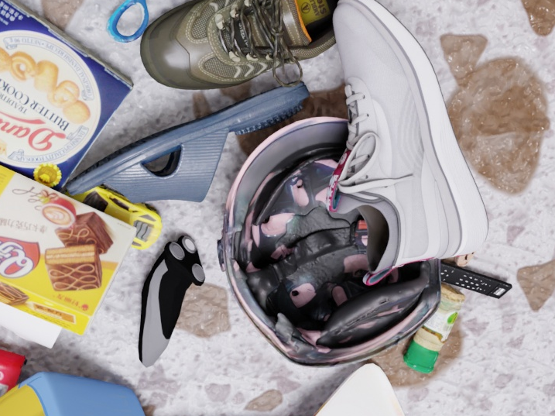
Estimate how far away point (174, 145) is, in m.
0.685
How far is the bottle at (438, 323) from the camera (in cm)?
89.4
